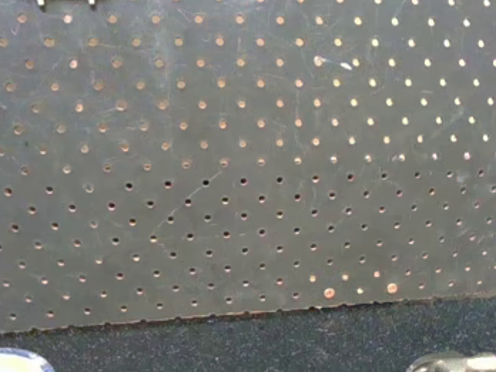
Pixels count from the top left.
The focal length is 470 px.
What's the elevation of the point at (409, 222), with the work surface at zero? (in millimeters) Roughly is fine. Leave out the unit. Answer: 69
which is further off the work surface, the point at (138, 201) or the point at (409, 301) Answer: point at (138, 201)
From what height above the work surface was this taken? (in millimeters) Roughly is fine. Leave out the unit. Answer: 226
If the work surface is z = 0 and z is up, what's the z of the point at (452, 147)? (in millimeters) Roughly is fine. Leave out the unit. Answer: 123
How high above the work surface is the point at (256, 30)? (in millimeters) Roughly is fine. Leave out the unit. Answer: 198
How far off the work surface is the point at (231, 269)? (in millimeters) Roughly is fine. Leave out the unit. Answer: 41
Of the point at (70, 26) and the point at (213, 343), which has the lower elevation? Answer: point at (213, 343)
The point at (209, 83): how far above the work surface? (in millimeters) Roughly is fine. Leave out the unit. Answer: 167
